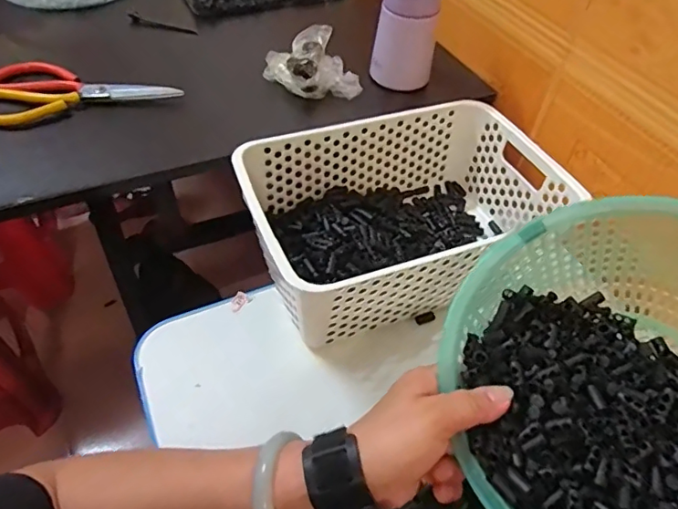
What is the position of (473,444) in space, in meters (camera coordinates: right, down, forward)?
(0.082, 0.116, 0.334)

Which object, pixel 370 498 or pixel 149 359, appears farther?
pixel 149 359

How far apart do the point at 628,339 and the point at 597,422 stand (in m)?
0.083

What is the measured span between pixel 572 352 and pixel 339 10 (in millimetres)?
624

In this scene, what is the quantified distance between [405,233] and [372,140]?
11.1 centimetres

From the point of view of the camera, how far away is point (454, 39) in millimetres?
642

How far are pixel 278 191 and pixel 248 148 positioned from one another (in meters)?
0.068

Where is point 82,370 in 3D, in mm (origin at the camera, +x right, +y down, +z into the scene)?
(-729, 328, 1496)

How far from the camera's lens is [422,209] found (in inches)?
25.00

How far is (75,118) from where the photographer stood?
0.552 metres

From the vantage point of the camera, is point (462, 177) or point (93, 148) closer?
point (93, 148)

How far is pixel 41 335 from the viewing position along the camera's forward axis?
1.510 metres

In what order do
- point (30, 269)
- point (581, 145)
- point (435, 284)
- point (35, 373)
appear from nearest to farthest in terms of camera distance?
1. point (435, 284)
2. point (581, 145)
3. point (35, 373)
4. point (30, 269)

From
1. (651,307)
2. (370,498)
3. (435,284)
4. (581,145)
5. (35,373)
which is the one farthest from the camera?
(35,373)

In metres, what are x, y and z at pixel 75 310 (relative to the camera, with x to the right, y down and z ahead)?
(-0.775, 0.163, 1.537)

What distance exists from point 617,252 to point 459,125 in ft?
0.902

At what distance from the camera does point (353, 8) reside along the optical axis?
2.598 ft

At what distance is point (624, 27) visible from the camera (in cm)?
47.8

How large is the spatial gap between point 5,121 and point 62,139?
0.073 meters

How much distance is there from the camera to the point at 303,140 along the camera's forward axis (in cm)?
55.2

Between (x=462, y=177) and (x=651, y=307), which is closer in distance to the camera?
(x=651, y=307)

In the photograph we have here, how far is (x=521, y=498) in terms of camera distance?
0.314m

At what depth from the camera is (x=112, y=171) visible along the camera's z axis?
0.494 m
